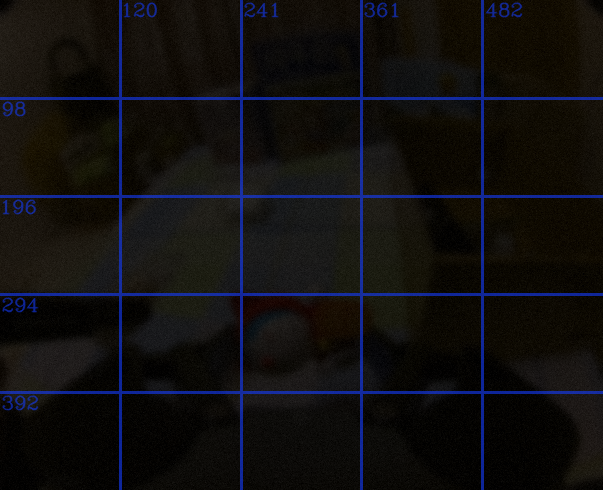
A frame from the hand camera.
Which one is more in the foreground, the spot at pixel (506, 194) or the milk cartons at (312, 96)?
The spot at pixel (506, 194)
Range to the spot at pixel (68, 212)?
125 centimeters
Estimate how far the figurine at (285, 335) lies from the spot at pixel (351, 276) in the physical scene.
23 centimeters
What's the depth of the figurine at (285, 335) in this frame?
11 centimeters
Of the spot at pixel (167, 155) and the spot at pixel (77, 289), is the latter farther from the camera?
No
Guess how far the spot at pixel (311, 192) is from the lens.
49 centimeters
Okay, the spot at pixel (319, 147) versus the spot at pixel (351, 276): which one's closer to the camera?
The spot at pixel (351, 276)
